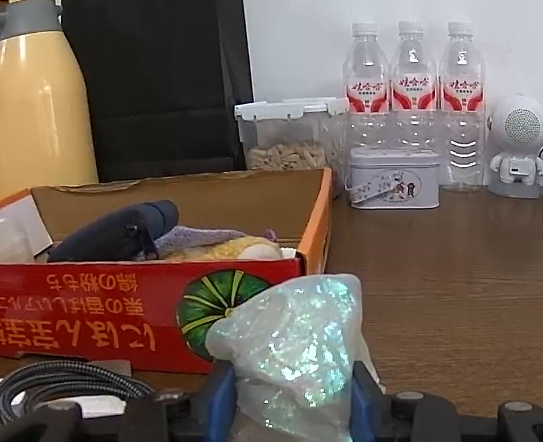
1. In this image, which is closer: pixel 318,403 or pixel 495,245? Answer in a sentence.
I'd say pixel 318,403.
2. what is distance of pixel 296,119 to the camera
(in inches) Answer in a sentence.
It's 22.3 in away.
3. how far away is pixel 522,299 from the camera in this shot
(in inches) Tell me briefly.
About 12.9 in from the camera.
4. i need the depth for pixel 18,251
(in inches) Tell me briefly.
About 16.1 in.
